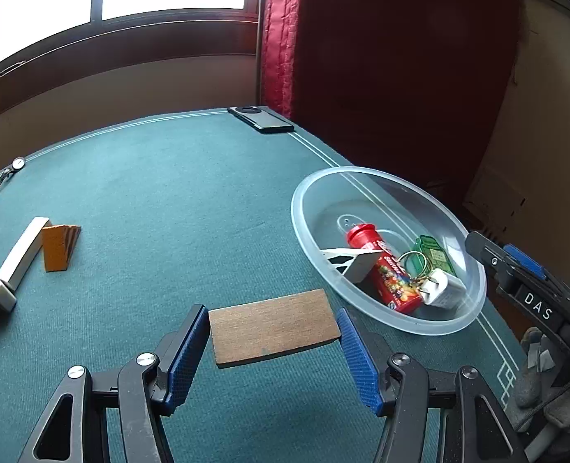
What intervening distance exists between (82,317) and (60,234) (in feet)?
0.278

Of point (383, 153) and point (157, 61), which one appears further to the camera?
point (383, 153)

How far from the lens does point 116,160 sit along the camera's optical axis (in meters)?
0.308

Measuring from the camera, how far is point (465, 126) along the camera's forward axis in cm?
96.9

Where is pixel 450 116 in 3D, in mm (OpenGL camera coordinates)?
(716, 502, -839)

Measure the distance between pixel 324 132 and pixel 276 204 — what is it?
393 mm

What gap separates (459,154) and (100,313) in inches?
60.51

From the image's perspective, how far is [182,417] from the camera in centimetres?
11.5

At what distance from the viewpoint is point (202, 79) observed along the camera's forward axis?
59.2 centimetres

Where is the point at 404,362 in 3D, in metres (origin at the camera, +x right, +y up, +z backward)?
(0.042, -0.045, -0.073)

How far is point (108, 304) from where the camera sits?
0.516 feet

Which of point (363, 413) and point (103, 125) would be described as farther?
point (103, 125)

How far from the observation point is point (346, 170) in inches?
11.95

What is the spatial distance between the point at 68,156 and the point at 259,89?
19.71 inches

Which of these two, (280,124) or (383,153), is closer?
(280,124)

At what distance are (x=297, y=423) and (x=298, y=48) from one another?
0.592 metres

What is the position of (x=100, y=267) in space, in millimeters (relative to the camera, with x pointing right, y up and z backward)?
(-163, -30, -180)

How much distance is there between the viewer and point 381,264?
201 millimetres

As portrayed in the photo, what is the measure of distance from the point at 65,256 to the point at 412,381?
26.6 cm

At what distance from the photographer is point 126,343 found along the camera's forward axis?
14.0 cm

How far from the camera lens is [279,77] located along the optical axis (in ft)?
1.689

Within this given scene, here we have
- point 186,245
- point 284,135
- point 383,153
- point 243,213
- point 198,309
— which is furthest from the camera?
point 383,153

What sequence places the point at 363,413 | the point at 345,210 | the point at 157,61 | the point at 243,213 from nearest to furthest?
the point at 363,413 < the point at 243,213 < the point at 345,210 < the point at 157,61
